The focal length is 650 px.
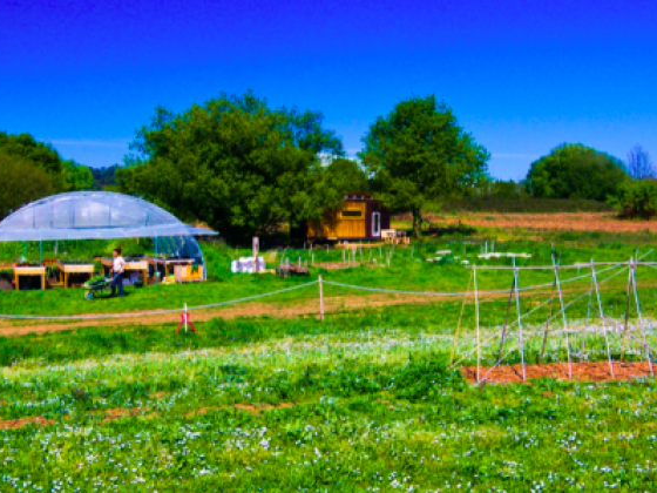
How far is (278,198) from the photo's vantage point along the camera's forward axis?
39.5m

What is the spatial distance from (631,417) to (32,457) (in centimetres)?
753

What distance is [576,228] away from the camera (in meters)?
57.0

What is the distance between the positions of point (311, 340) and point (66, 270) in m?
14.0

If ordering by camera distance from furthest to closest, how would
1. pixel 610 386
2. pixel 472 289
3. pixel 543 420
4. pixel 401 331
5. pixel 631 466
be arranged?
pixel 472 289, pixel 401 331, pixel 610 386, pixel 543 420, pixel 631 466

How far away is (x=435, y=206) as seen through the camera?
49564 mm

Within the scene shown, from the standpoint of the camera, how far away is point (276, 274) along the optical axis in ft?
87.8

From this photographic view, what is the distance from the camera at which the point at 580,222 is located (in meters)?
65.9

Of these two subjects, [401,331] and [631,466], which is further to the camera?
[401,331]

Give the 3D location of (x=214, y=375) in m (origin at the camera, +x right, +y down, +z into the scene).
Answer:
(-2.00, 2.24, 11.28)

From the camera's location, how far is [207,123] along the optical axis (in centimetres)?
3984

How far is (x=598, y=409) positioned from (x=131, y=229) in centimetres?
2194

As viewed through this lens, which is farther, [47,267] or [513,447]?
[47,267]

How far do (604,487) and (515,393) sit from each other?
333 centimetres

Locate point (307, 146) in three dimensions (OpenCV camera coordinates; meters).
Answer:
(-1.59, -7.65, 49.63)

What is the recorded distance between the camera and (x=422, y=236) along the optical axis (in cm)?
5144

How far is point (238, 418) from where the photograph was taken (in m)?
8.73

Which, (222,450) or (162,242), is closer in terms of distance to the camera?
(222,450)

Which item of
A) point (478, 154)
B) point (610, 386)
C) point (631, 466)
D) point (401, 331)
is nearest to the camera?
point (631, 466)

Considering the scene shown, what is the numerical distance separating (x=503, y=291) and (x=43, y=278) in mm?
16832

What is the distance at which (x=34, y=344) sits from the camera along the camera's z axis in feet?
47.7

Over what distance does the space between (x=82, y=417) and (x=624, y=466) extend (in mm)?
6797

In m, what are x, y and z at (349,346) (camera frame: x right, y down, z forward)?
(0.43, 2.12, 13.78)
